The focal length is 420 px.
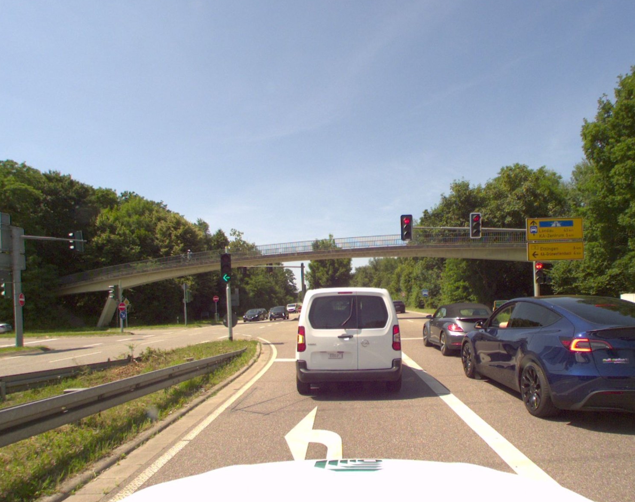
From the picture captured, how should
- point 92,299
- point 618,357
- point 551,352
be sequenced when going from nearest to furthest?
1. point 618,357
2. point 551,352
3. point 92,299

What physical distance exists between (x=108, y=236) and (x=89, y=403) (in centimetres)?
5368

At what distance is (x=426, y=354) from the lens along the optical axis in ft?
38.6

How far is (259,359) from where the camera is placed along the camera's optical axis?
11.4 metres

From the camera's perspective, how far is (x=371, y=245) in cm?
3666

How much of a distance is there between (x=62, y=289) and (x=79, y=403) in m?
53.2

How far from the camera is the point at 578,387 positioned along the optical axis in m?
4.46

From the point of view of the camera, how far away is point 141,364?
33.2 ft

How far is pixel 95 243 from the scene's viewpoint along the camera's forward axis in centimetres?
5255

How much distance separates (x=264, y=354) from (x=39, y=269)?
46.7m

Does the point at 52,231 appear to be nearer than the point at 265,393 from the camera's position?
No

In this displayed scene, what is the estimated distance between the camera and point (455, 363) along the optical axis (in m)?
9.87

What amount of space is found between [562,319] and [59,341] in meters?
30.0

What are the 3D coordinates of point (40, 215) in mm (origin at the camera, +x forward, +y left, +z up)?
(51447, 32082, 3740)

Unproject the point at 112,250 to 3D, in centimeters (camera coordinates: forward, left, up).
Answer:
(5303, 2492, -13)

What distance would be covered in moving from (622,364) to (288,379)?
5.74m

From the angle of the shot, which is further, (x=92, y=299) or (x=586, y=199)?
(x=92, y=299)

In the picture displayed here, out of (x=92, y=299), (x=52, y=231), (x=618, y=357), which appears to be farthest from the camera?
(x=92, y=299)

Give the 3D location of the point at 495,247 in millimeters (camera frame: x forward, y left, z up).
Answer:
(33570, -14647, 223)

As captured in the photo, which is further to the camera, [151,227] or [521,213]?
[151,227]

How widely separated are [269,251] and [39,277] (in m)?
26.0

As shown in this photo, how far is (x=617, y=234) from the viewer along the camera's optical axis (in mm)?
23343

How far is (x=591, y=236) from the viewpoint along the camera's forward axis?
82.5ft
